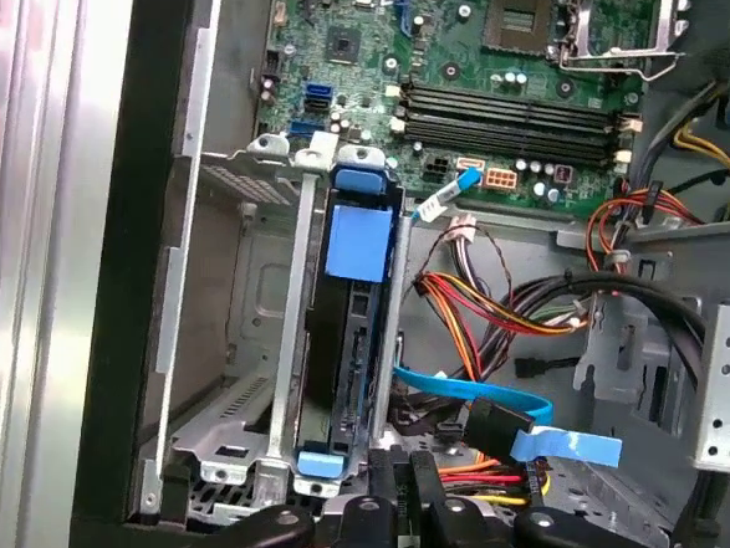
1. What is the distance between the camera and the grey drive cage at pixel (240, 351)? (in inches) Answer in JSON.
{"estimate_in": 13.3}
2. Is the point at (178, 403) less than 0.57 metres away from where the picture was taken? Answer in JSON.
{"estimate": true}
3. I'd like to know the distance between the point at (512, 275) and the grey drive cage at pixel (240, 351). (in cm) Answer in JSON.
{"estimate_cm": 19.4}
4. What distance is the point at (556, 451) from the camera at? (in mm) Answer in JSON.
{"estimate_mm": 132}
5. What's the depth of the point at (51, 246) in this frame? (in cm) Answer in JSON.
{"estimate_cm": 34.4}
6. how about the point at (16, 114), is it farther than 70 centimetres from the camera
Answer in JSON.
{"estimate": false}
